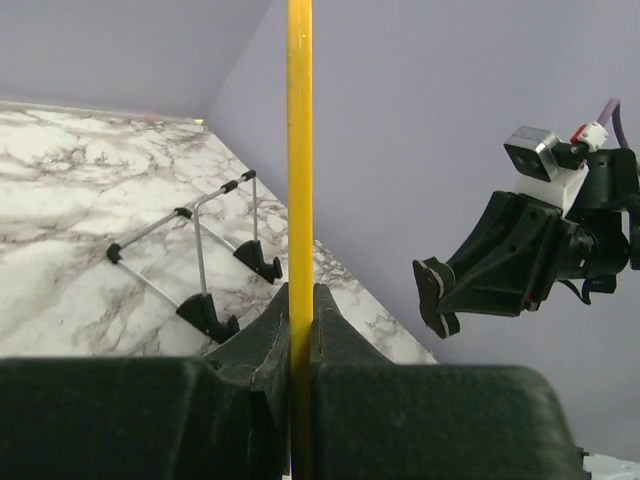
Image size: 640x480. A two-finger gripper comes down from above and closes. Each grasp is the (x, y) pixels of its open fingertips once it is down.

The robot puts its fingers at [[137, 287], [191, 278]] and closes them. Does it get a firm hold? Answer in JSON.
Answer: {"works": false, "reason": "finger_hits_object"}

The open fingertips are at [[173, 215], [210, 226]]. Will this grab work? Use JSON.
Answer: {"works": false, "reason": "slips"}

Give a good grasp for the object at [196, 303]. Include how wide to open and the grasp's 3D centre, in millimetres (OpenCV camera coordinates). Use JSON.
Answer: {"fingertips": [[173, 297], [209, 290]], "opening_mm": 49, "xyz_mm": [-146, 55, 438]}

